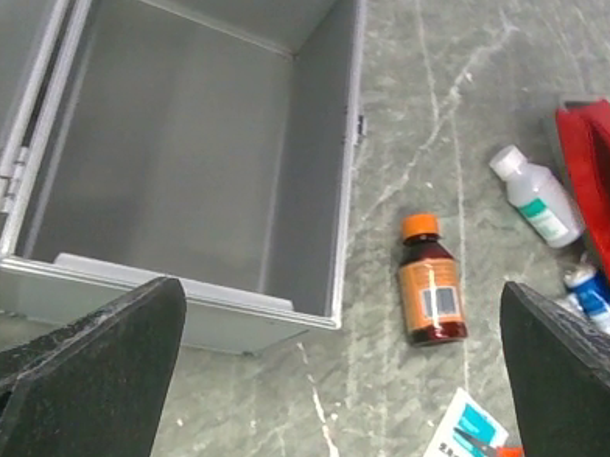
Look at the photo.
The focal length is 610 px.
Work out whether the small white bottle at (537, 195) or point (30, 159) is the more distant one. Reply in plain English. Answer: In terms of distance to the camera, between the small white bottle at (537, 195) and point (30, 159) the larger belongs to the small white bottle at (537, 195).
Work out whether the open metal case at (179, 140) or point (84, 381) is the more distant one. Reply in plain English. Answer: In terms of distance to the camera, between the open metal case at (179, 140) and point (84, 381) the larger belongs to the open metal case at (179, 140).
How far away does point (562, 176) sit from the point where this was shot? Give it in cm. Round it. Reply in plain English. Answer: The depth of point (562, 176) is 60 cm.
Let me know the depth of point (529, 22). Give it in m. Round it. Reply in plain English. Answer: The camera sees point (529, 22) at a depth of 0.66 m.
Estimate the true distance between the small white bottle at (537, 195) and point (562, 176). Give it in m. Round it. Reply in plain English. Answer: A string stretched from the small white bottle at (537, 195) to point (562, 176) would measure 0.09 m.
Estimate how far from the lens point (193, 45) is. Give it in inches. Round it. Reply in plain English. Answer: The camera sees point (193, 45) at a depth of 18 in.
